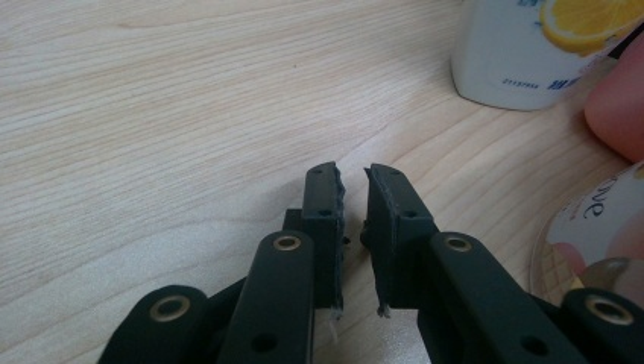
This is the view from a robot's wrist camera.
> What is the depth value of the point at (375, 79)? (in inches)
About 5.6 inches from the camera.
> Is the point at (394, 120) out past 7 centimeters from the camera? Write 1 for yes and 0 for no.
1
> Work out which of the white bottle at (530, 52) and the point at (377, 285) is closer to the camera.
The point at (377, 285), by the look of it.
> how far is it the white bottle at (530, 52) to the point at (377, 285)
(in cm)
They're about 9.8 centimeters apart.
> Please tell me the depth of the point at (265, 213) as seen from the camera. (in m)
0.111 meters.
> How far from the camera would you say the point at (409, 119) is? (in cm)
That's 13.4 centimeters.
